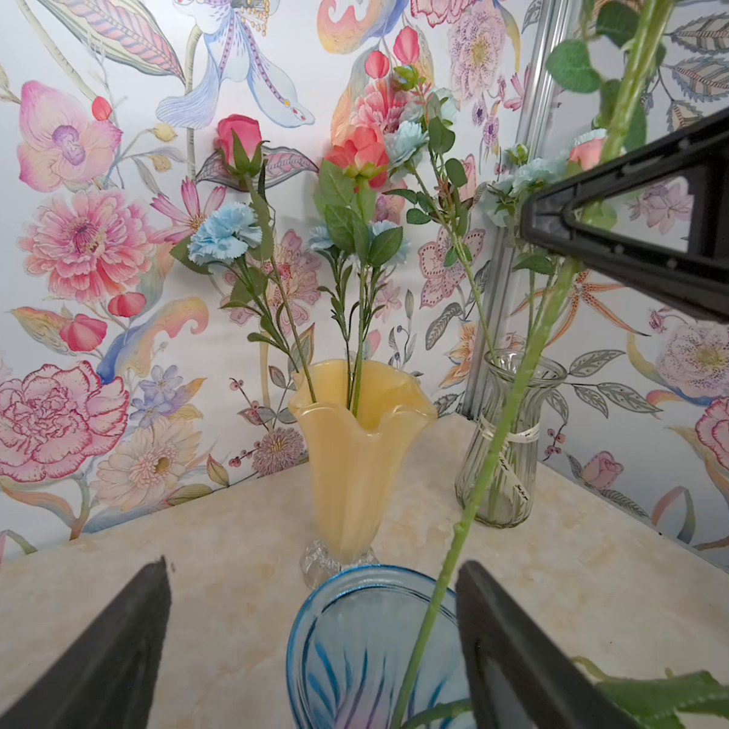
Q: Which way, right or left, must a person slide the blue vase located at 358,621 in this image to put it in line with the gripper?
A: left
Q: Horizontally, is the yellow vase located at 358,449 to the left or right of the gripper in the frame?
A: right
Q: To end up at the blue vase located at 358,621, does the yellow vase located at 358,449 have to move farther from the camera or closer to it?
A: closer
